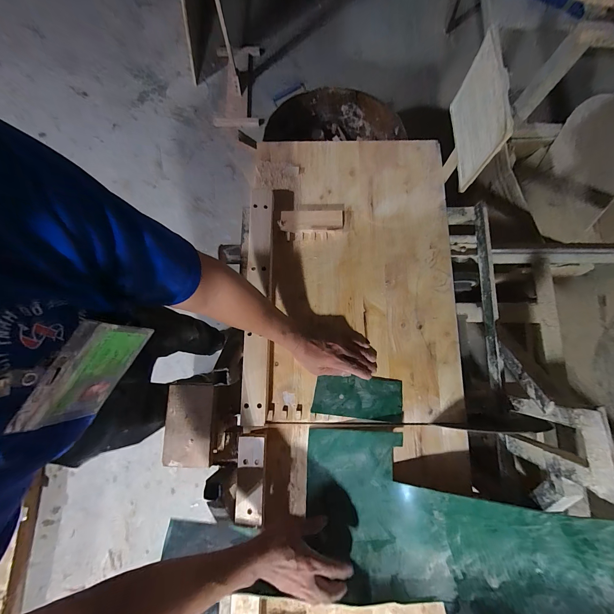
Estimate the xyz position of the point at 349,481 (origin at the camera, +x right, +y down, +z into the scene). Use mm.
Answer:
(84, 346, 555)

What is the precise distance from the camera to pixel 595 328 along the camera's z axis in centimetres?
102.8

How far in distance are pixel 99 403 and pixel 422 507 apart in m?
0.559

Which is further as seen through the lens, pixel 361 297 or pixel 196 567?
pixel 361 297

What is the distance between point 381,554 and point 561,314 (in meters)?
1.139

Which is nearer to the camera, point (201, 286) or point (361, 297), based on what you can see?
point (201, 286)

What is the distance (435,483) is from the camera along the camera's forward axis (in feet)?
1.806

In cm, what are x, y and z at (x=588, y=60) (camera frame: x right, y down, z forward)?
(154.0, -134.9, 151.7)

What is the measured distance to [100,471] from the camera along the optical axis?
3.982 feet

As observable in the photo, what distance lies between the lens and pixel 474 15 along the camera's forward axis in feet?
4.768

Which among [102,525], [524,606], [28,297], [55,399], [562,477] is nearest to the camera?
[28,297]

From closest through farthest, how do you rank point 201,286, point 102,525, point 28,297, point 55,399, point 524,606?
1. point 28,297
2. point 55,399
3. point 201,286
4. point 524,606
5. point 102,525

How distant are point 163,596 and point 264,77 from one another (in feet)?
7.380

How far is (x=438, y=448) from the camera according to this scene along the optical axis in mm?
568

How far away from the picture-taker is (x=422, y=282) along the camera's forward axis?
625mm

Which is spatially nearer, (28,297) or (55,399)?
(28,297)

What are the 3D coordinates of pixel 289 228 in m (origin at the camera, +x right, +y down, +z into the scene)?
(-0.040, -0.182, 0.645)

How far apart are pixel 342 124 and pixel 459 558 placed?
1457 mm

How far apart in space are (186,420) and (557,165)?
1.499 meters

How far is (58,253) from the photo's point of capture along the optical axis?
20.6cm

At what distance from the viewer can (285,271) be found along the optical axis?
634 mm

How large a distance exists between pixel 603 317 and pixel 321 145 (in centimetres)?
116.5

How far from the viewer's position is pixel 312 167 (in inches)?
26.31
